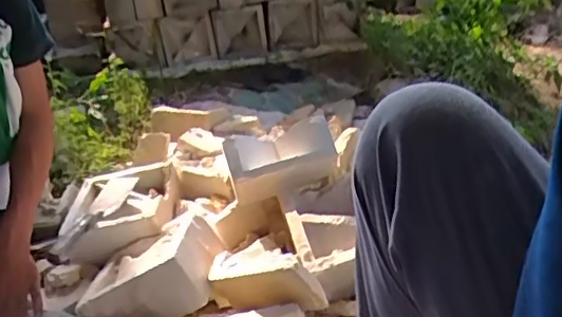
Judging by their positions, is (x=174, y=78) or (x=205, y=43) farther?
(x=205, y=43)

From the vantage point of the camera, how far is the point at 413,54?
6.864ft

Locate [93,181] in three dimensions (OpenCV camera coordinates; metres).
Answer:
(-0.404, 0.049, 1.288)

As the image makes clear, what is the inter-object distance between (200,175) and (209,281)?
14.14 inches

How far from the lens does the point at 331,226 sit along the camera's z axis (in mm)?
1015

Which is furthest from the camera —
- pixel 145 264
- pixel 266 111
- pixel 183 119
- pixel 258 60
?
pixel 258 60

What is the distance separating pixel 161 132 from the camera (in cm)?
159.6

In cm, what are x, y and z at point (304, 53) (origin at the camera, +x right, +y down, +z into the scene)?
(11.0, -48.8, 277.5)

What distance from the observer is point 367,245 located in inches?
21.95

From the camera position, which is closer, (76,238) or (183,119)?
(76,238)

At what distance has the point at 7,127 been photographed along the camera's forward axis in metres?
1.04

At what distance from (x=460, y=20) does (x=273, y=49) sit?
1.00 metres

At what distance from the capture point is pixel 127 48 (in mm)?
2475

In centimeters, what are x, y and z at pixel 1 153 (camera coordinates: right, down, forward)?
(-51.2, -0.9, 109.5)

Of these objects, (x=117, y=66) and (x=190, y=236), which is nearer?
(x=190, y=236)

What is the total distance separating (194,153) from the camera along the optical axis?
1404 mm

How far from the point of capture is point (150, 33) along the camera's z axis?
2716 millimetres

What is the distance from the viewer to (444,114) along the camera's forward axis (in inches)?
19.06

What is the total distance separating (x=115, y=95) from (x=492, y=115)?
69.66 inches

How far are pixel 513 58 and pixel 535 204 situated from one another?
1.81 metres

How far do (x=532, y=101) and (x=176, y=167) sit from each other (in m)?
1.40

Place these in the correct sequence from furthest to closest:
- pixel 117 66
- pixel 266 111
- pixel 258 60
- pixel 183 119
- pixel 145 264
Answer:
pixel 258 60
pixel 117 66
pixel 266 111
pixel 183 119
pixel 145 264

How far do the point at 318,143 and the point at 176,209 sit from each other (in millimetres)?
328
